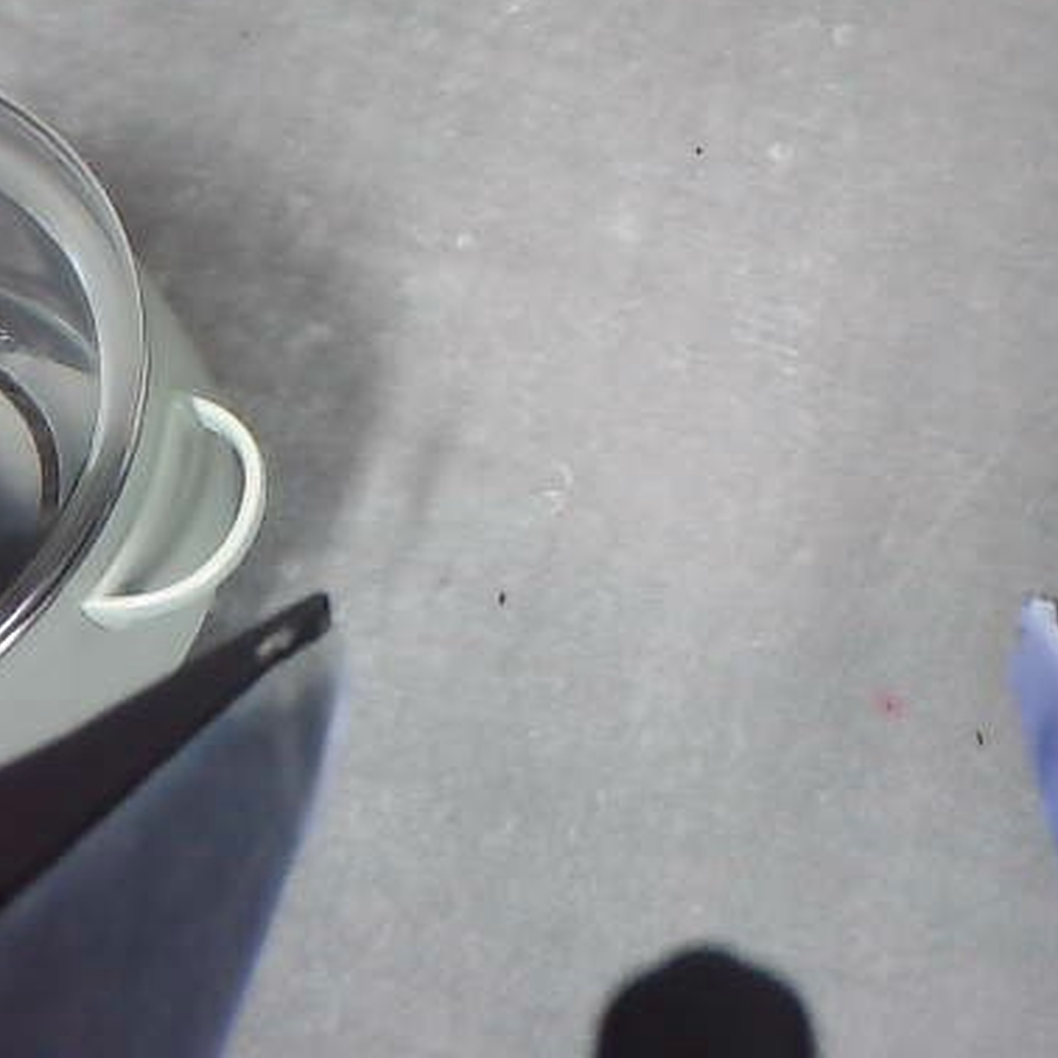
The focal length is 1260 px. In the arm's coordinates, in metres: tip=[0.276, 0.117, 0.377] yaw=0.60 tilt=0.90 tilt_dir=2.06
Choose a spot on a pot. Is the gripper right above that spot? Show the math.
Pot: pixel (163, 527)
Spot straight below the gripper: (539, 961)
Gap right in the image ≈ -0.125 m
Gap up in the image ≈ 0.108 m
Image right, in the arm's axes = (cos(yaw), sin(yaw)) = (cos(0.60), sin(0.60)) = (0.825, 0.565)
Image up, in the arm's axes = (-sin(yaw), cos(yaw)) = (-0.565, 0.825)
Move = gap right × image right + gap up × image up = -0.125 × (0.825, 0.565) + 0.108 × (-0.565, 0.825) = (-0.164, 0.018) m
Goal = tip + move = (0.276, 0.117) + (-0.164, 0.018) = (0.112, 0.135) m
Distance to move = √((-0.164)² + 0.018²) = 0.165 m
Lined up (within 0.02 m)? 0.165 ≥ 0.02, so no
